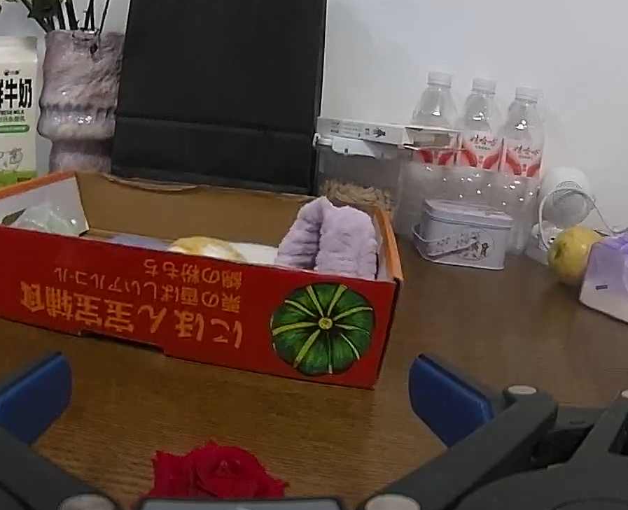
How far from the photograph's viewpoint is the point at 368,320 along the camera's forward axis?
0.29 metres

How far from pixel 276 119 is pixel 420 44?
0.796 feet

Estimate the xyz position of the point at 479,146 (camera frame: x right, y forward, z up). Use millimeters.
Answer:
(219, 650, 139)

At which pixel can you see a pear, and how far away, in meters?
(570, 255), 0.546 meters

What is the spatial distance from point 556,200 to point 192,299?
529mm

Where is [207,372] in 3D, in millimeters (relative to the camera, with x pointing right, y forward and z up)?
(-63, 302, -71)

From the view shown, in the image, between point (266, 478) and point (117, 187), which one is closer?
point (266, 478)

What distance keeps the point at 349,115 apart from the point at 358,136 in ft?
0.40

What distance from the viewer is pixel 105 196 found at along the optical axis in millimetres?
522

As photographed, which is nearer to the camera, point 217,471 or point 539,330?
point 217,471

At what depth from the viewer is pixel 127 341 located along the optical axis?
1.049ft

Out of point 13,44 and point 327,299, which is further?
point 13,44

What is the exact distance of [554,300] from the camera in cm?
51.4

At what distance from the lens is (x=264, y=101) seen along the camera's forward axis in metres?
0.59

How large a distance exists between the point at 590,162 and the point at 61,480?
785 millimetres

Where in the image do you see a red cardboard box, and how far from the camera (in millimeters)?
(128, 289), 301 millimeters

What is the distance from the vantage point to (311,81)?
0.58 metres

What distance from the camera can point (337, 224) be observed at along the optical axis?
34.1 cm

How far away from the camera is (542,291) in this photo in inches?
21.24

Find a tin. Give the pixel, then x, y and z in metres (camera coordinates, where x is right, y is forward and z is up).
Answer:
(463, 230), at (0.176, 0.593, 0.027)
